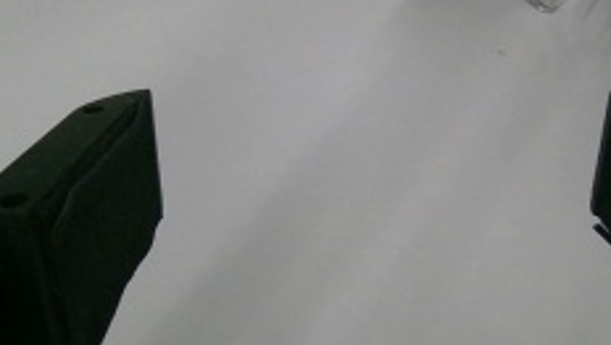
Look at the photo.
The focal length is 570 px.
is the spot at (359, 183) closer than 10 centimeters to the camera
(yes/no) No
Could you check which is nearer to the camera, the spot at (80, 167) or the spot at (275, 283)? The spot at (80, 167)
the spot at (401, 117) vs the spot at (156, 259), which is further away The spot at (401, 117)
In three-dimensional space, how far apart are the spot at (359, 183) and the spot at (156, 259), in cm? 8.7 centimeters
